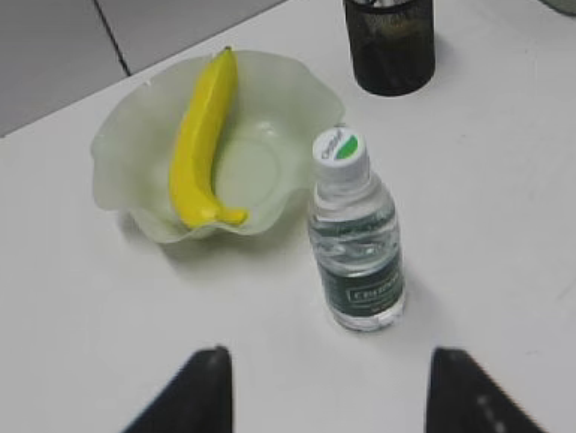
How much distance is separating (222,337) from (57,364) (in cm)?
13.0

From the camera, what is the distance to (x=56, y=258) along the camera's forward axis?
0.643m

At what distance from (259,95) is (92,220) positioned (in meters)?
0.189

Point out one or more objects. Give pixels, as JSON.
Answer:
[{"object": "water bottle", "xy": [356, 237]}]

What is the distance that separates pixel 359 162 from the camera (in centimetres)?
42.0

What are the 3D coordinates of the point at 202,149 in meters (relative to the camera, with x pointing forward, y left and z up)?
(0.641, 0.074, 0.059)

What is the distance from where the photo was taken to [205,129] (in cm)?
64.8

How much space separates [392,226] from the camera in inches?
18.30

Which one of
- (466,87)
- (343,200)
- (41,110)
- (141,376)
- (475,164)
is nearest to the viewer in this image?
(343,200)

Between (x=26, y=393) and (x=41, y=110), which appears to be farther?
(x=41, y=110)

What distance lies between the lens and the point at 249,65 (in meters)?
0.673

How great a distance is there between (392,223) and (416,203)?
14.9cm

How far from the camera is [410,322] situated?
0.539m

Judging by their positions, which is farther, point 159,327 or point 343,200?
point 159,327

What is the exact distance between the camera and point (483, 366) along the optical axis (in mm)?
509

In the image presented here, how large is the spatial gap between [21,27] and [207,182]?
0.234 meters

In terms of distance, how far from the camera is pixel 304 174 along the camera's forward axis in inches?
24.65

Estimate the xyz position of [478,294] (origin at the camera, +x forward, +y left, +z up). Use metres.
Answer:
(0.544, -0.141, -0.058)
